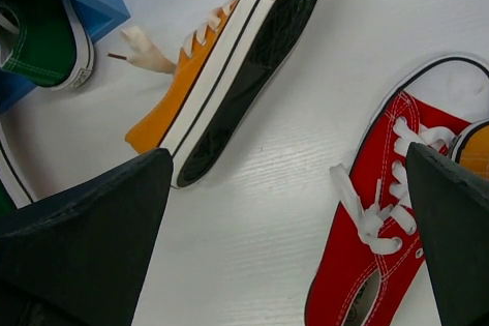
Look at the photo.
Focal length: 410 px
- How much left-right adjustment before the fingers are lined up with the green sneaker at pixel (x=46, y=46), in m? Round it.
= 0.23 to the left
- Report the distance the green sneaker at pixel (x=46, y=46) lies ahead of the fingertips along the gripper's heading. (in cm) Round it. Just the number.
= 20
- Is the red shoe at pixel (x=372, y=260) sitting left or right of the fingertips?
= right
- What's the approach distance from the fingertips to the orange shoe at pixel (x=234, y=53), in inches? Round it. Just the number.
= 5
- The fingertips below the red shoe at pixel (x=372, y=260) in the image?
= no
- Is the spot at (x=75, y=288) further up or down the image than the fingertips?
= down
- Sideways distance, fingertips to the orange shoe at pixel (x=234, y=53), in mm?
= 43 to the left
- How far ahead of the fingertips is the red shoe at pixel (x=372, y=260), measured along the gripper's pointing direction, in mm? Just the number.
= 15
